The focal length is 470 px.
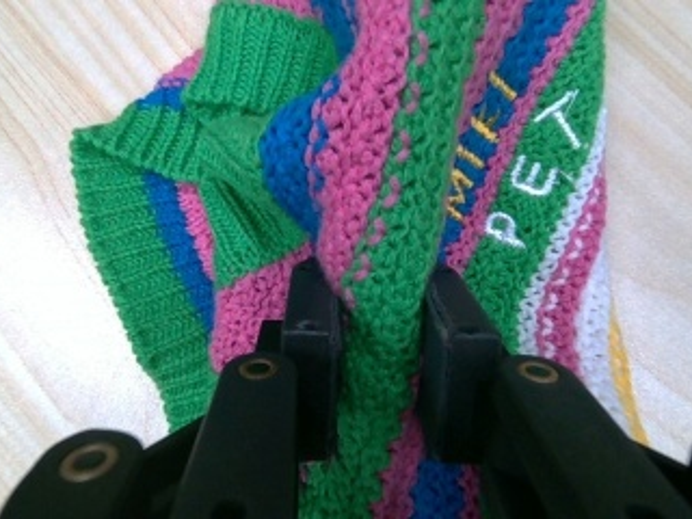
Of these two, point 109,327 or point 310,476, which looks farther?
point 109,327

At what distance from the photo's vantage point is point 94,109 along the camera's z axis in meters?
0.13

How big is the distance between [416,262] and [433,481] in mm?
40

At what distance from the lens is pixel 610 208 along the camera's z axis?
11.7cm

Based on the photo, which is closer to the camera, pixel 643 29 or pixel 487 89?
pixel 487 89

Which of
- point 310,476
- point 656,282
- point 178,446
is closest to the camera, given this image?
point 178,446

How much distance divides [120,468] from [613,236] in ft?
0.39

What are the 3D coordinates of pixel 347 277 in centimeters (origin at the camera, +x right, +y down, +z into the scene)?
(0.0, 0.3, 8.1)

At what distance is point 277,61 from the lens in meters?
0.10

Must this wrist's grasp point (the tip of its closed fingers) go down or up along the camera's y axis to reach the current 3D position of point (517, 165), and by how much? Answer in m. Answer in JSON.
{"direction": "up", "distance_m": 0.026}

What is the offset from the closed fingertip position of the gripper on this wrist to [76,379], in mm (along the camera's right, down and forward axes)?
(-74, 25, 6)

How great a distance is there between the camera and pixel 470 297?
81mm

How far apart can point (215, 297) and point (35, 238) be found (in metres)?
0.07

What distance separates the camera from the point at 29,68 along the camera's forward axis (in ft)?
0.42

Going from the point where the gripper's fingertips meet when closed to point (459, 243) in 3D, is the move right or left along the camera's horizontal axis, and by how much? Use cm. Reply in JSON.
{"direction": "right", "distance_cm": 1.9}

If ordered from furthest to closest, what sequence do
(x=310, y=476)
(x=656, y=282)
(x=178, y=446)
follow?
(x=656, y=282) → (x=310, y=476) → (x=178, y=446)

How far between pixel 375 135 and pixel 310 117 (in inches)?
0.48

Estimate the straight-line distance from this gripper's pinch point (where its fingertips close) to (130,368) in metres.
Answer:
0.06

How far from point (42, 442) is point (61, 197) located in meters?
0.07

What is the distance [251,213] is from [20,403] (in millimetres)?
84

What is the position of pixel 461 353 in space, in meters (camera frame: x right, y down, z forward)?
(0.017, 0.014, 0.071)

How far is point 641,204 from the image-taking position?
0.12m

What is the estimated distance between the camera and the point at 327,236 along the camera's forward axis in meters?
0.08

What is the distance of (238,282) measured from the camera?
95 mm

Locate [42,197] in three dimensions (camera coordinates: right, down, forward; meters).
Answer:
(-0.083, -0.017, 0.124)

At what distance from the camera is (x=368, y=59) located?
0.251 feet
